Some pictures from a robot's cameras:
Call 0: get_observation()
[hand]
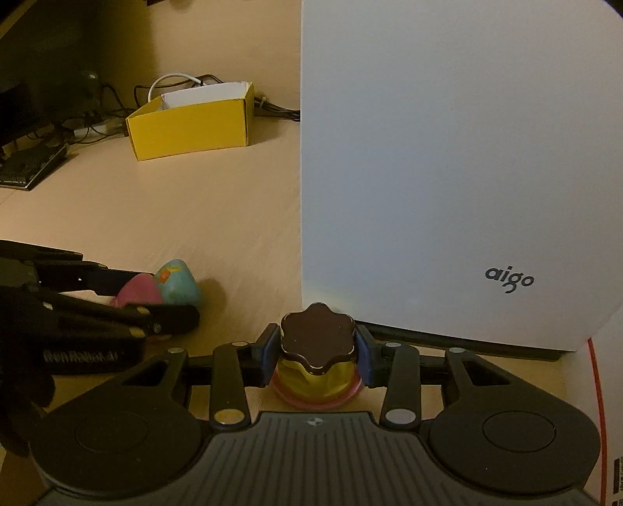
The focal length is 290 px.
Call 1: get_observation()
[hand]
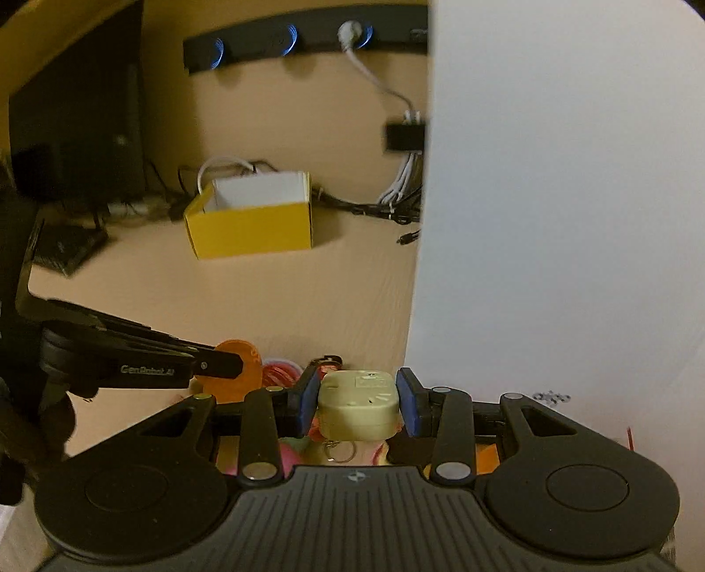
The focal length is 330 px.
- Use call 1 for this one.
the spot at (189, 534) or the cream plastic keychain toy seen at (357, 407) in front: The spot at (189, 534)
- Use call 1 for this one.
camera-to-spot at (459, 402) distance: 8.7 centimeters
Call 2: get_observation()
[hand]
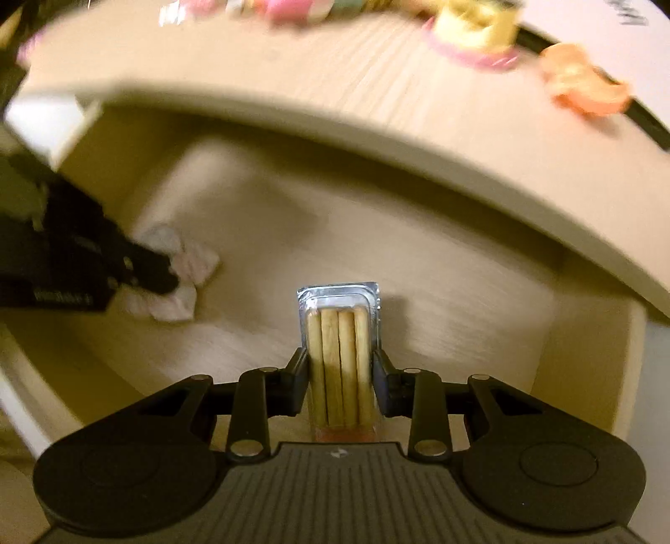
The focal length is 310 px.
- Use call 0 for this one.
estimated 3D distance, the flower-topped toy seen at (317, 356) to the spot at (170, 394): 6.4 centimeters
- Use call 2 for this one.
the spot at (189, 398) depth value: 7.4 centimeters
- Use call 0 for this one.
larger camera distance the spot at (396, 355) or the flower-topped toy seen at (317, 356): The flower-topped toy seen at (317, 356)
